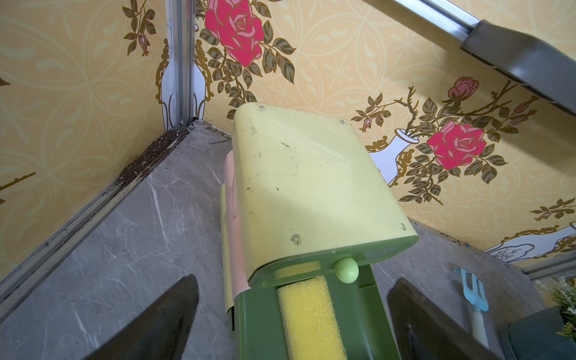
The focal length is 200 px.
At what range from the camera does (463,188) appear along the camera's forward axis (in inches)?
21.29

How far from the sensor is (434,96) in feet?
1.373

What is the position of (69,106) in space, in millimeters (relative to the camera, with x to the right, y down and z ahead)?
(-304, -88, 277)

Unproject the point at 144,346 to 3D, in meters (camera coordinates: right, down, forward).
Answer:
(-0.046, 0.051, 0.064)

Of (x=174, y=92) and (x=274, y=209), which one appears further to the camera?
(x=174, y=92)

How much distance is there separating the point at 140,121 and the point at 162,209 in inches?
7.56

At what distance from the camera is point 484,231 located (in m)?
0.619

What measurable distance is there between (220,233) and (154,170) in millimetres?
186

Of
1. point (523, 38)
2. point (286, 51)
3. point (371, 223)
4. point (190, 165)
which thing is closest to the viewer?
point (371, 223)

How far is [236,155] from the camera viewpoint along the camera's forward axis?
0.235 metres

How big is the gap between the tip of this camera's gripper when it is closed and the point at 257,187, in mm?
108

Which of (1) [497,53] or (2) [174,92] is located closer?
(1) [497,53]

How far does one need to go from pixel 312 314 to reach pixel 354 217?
13.8cm

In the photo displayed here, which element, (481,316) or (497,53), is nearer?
(497,53)

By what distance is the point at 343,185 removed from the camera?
232mm

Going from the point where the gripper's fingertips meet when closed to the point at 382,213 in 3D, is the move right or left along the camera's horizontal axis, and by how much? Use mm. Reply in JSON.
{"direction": "right", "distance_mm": 105}

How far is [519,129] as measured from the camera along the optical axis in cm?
42.7

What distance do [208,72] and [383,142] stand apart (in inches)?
17.90

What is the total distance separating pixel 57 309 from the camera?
0.250 meters

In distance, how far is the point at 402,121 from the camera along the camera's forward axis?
1.522 feet

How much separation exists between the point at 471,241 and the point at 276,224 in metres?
0.790

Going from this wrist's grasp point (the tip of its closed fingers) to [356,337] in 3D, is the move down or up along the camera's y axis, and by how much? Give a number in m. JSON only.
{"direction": "down", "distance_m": 0.157}

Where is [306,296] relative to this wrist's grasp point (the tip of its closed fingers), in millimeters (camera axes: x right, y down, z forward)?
(22, 98, 167)

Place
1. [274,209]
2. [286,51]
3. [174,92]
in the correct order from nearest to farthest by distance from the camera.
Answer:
[274,209] → [286,51] → [174,92]

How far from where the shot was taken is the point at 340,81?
0.435 meters

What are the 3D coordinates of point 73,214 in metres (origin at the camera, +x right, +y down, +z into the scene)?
(-0.377, 0.065, 0.350)

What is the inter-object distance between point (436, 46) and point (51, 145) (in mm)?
628
